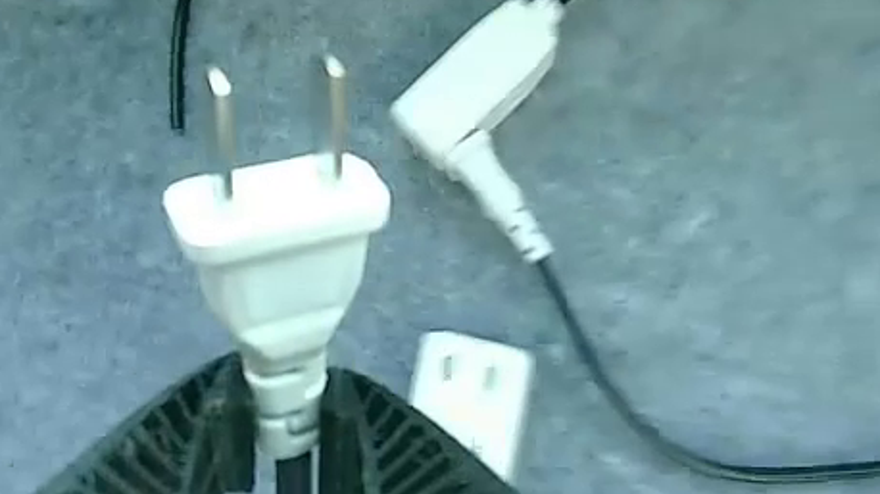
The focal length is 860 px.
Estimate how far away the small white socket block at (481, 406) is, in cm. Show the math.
True span ≈ 3.3 cm
Edge pixels: (411, 392), (525, 415)
Span in the image = √((525 − 411)² + (415 − 392)²) = 116 px
Depth = focal length × true span ÷ span in the image = 860 × 3.3 ÷ 116 = 24.5 cm
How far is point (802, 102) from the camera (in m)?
0.251
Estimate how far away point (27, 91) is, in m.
0.311
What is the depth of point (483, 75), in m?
0.246
